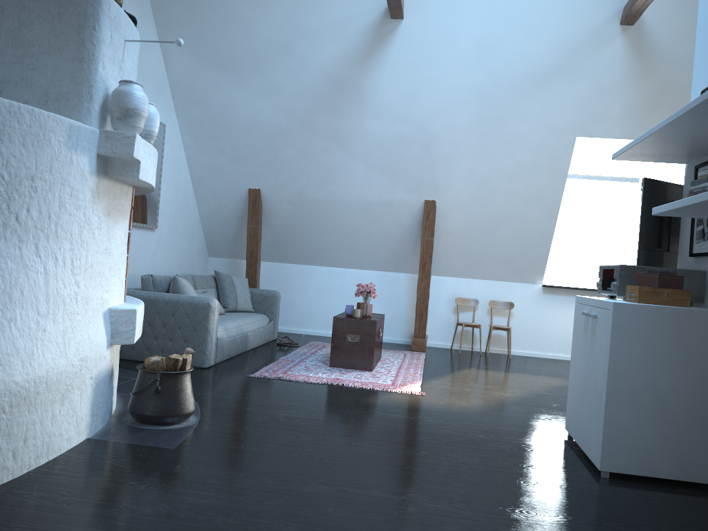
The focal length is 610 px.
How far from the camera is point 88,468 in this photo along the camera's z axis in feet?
8.97

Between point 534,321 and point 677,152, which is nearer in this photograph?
point 677,152

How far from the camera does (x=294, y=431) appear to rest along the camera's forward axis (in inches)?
141

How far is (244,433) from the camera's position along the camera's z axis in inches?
136

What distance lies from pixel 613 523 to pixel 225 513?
1615 mm

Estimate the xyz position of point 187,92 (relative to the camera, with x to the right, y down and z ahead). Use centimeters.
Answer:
(-191, -199, 703)

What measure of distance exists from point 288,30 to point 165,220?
258cm

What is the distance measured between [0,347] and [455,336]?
20.4 feet

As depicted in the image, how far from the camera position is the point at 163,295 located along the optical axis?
5399mm

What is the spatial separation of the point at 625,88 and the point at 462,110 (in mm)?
1634

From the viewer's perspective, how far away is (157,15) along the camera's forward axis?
6496mm

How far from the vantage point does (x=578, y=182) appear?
1374 centimetres

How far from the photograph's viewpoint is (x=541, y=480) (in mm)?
3083

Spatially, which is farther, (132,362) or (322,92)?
(322,92)

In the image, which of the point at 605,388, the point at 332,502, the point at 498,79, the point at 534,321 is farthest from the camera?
the point at 534,321

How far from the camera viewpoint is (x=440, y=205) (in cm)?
748

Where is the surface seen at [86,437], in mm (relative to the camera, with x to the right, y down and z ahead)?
(-1374, 883, 3153)

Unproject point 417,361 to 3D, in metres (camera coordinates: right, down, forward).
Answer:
(0.69, 1.05, 6.70)

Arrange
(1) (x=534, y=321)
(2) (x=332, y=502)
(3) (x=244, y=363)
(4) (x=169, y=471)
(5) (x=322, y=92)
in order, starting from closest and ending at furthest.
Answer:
(2) (x=332, y=502), (4) (x=169, y=471), (3) (x=244, y=363), (5) (x=322, y=92), (1) (x=534, y=321)

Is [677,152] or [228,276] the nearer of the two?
[677,152]

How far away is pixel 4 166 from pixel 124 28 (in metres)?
1.20

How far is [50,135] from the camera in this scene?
9.34 feet

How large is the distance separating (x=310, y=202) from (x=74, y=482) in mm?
5507
